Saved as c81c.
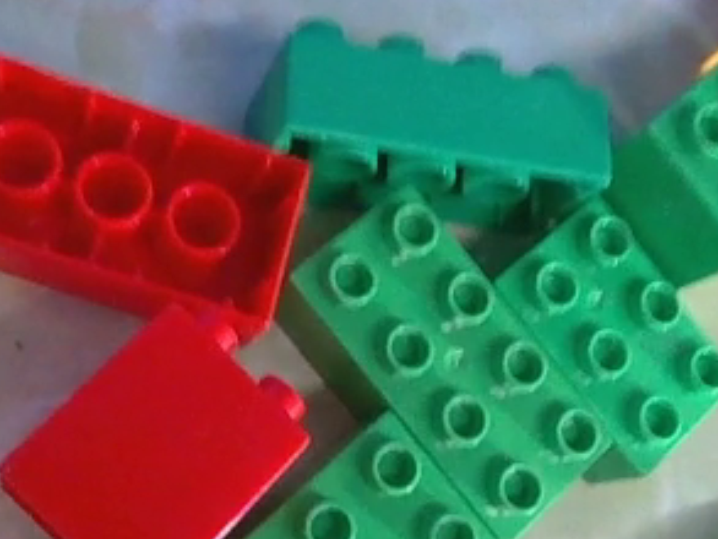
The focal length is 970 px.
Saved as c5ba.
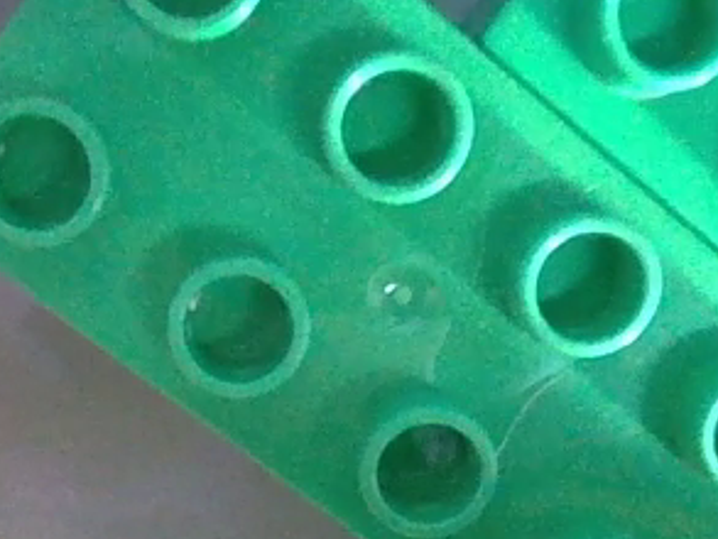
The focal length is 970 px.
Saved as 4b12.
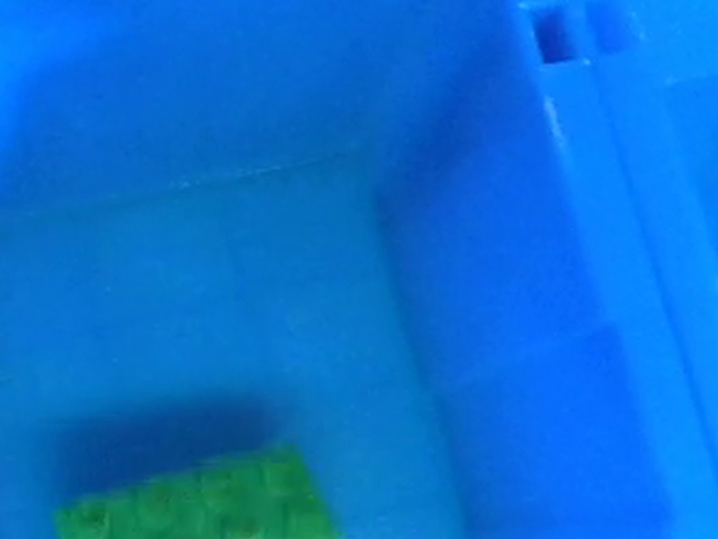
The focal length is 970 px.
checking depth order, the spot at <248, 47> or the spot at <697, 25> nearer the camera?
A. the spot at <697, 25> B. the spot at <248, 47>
B. the spot at <248, 47>
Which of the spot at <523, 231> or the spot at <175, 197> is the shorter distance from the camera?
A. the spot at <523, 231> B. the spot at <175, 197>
A. the spot at <523, 231>
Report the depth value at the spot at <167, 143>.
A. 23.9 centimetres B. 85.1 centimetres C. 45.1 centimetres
A. 23.9 centimetres
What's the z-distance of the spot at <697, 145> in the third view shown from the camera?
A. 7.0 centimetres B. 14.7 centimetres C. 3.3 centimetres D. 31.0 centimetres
D. 31.0 centimetres
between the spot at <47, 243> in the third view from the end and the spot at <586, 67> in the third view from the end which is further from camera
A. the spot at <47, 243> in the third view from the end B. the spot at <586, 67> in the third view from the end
B. the spot at <586, 67> in the third view from the end
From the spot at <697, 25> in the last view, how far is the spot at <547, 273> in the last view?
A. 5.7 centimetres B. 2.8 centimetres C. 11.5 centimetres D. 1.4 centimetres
C. 11.5 centimetres
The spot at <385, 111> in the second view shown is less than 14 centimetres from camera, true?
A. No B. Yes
B. Yes
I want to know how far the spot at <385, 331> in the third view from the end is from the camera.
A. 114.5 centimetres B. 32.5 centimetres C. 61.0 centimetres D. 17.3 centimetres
D. 17.3 centimetres
